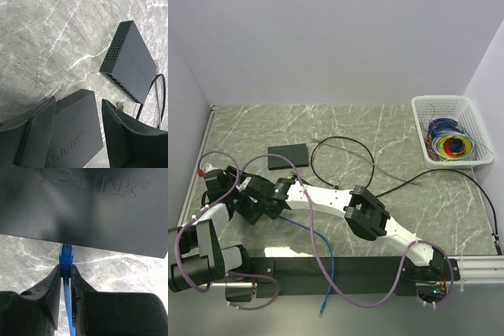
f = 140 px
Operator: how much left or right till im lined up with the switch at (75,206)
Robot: Right 0.3 in
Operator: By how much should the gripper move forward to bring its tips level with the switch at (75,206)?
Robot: 0.4 in
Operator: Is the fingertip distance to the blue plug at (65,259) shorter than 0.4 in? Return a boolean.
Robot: False
